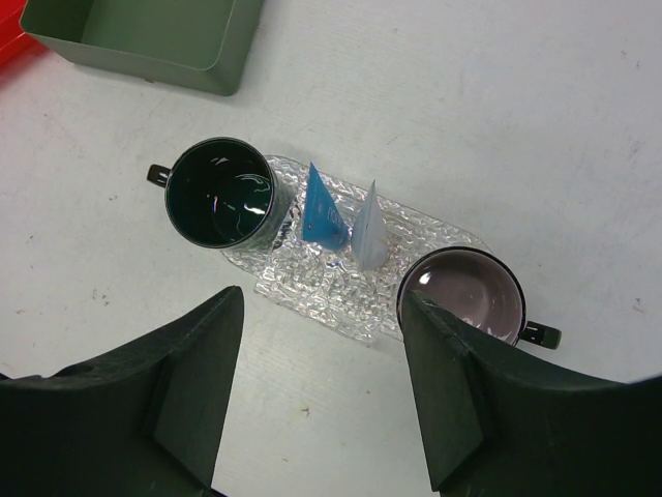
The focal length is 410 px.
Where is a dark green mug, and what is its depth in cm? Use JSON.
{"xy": [226, 199], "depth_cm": 39.6}
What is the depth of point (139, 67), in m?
0.40
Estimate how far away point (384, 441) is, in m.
0.37
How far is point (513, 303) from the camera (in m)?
0.29
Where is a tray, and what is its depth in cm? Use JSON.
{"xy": [176, 41], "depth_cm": 42.7}
